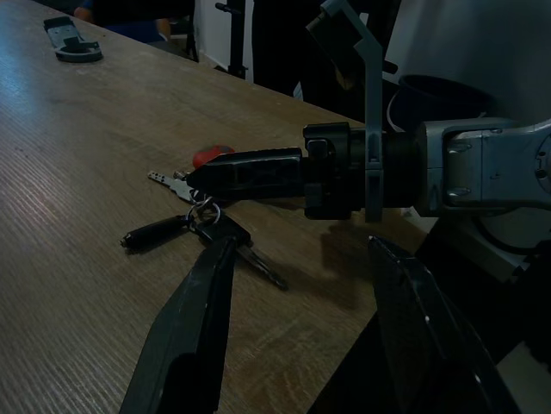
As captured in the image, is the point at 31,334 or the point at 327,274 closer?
the point at 31,334

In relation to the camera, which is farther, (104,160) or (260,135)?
(260,135)

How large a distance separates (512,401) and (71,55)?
25.45 inches

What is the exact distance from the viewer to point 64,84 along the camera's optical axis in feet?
1.510

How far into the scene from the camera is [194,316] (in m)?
0.074

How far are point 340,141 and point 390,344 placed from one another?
0.465 ft

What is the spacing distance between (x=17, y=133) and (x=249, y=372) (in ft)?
1.109

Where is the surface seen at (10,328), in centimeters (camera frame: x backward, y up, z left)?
(-18.0, -6.8, 14.3)

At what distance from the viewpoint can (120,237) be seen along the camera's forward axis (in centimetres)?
24.3

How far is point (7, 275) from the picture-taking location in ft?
0.675

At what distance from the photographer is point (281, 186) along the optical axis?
8.13 inches

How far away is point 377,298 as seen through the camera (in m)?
0.100

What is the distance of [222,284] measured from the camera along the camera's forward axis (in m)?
0.088

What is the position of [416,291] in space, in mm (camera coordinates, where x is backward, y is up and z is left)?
(-78, -20, -32)

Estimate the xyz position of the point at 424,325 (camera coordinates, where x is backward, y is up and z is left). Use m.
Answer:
(-0.071, -0.026, -0.031)

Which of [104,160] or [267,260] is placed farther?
[104,160]

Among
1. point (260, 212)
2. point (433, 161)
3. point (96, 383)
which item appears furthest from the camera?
point (260, 212)

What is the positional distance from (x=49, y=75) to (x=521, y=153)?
22.11 inches

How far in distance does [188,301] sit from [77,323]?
0.147 m

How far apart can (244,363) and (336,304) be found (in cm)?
6.9

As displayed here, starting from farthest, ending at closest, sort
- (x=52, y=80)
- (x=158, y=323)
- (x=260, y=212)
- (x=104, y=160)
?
(x=52, y=80), (x=104, y=160), (x=260, y=212), (x=158, y=323)

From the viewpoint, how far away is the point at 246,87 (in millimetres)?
528

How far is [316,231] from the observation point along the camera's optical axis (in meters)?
0.272
